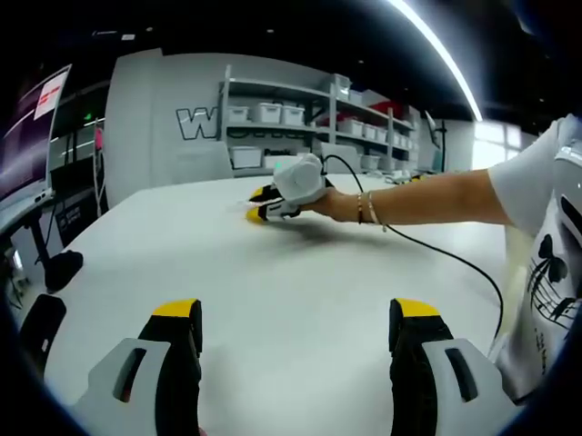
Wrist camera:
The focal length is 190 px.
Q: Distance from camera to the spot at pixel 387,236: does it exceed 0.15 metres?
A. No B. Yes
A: B
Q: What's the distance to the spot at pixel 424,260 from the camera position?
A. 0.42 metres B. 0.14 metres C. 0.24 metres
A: C
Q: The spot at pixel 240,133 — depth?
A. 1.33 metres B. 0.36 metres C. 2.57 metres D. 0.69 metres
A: C
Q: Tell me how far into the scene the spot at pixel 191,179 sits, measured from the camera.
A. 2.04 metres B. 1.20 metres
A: B
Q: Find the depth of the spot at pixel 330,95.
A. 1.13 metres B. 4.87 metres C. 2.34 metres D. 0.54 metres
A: C
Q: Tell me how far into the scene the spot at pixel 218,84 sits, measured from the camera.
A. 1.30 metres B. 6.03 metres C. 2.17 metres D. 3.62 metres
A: C
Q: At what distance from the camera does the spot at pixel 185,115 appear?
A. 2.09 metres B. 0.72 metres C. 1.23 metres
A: A
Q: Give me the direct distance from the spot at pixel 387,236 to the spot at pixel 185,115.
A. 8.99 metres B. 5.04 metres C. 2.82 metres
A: C
